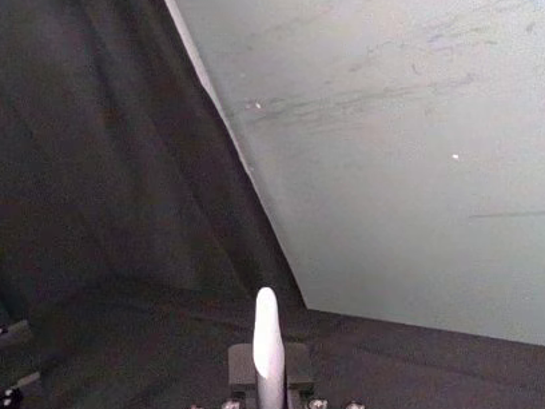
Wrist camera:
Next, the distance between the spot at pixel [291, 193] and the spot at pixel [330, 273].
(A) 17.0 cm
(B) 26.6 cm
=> (A) 17.0 cm
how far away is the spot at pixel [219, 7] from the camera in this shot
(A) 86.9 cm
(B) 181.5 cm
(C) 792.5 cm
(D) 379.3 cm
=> (A) 86.9 cm
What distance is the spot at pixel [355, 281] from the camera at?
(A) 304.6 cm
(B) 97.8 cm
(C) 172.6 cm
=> (B) 97.8 cm
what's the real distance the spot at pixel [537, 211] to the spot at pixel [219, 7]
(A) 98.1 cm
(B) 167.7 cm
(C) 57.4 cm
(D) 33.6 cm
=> (C) 57.4 cm
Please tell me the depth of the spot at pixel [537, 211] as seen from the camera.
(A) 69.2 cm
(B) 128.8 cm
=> (A) 69.2 cm
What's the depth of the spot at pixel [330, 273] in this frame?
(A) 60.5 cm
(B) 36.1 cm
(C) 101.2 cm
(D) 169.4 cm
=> (C) 101.2 cm
